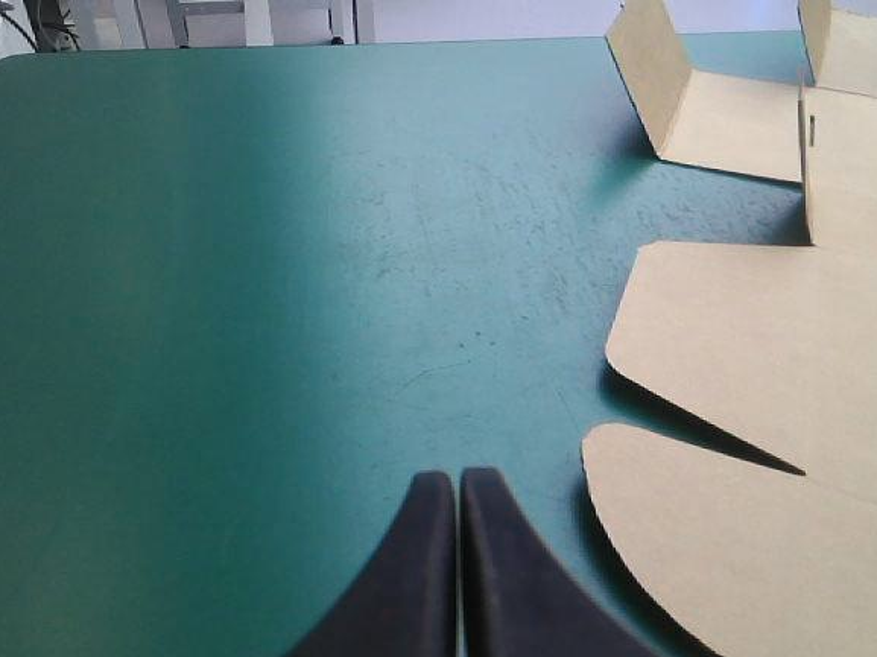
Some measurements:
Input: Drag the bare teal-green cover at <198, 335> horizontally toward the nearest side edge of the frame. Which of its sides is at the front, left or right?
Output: left
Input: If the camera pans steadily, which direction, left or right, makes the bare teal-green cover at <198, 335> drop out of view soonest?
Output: right
